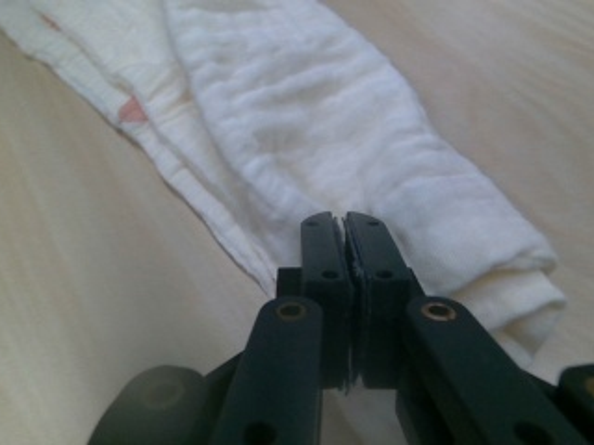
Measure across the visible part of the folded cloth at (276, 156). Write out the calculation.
Real size ≈ 8.5 cm
Endpoints: (208, 225), (381, 52)
Apparent size = √((381 - 208)² + (225 - 52)²) = 245 px
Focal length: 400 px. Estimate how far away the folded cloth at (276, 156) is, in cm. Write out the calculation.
Distance from the camera = focal length × real size / apparent size = 400 × 8.5 / 245 = 13.9 cm
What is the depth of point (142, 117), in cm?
16.0
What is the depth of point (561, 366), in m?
0.09
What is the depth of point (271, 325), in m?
0.07
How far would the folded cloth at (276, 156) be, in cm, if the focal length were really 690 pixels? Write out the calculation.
Distance from the camera = focal length × real size / apparent size = 690 × 8.5 / 245 = 23.9 cm
